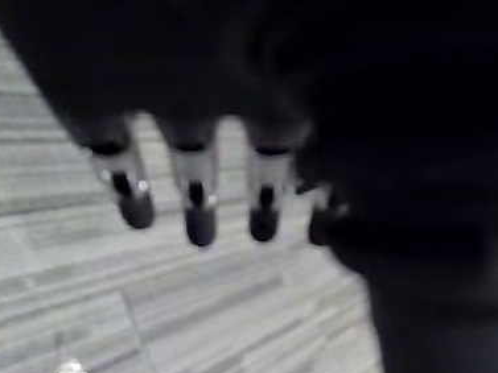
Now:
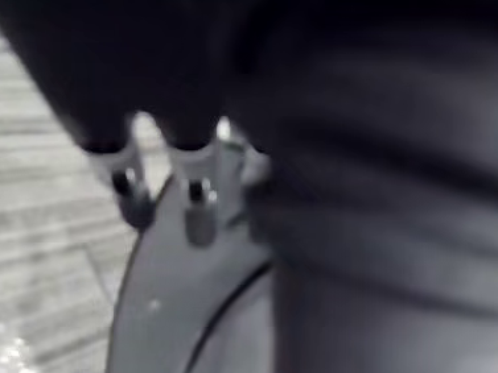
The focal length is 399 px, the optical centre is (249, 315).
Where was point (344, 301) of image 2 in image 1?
moved
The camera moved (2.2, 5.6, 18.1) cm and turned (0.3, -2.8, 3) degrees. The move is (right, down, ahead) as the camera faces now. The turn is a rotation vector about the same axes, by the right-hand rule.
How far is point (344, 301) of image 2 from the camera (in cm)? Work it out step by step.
Same point in image 1: it moved, so can't triangulate
Depth by eye ≈ 8.2 cm
